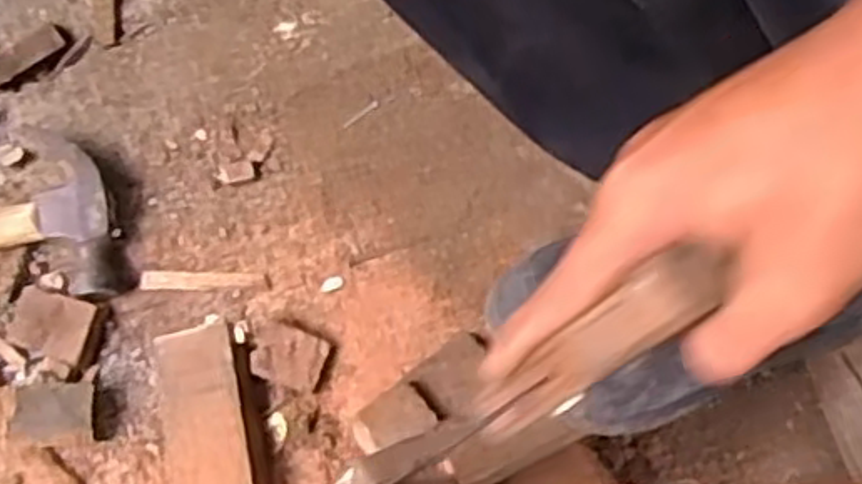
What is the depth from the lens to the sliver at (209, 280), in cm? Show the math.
Edges: (139, 281), (265, 281)
Physical size across the line of sight: about 8.8 cm
Size in pixels = 265 - 139 = 126 px
Focal length: about 1010 px
Distance from the camera = focal length * physical size / size in pixels = 1010 * 8.8 / 126 = 70.5 cm
